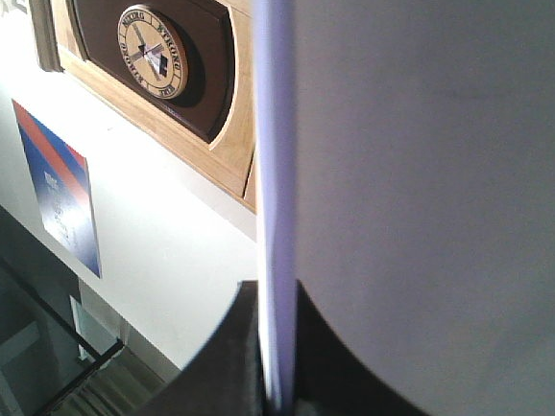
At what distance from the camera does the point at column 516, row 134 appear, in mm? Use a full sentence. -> The point at column 516, row 134 is at a depth of 220 millimeters.
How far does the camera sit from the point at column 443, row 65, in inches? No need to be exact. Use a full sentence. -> Measured from the camera, the point at column 443, row 65 is 9 inches away.
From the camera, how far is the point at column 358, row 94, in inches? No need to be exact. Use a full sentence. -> The z-distance from the camera to the point at column 358, row 94 is 9 inches.
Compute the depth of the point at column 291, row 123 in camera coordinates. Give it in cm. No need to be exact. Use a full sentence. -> From where the picture was taken, the point at column 291, row 123 is about 8 centimeters away.
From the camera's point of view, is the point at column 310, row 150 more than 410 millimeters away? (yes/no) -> no
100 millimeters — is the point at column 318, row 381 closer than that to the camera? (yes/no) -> yes
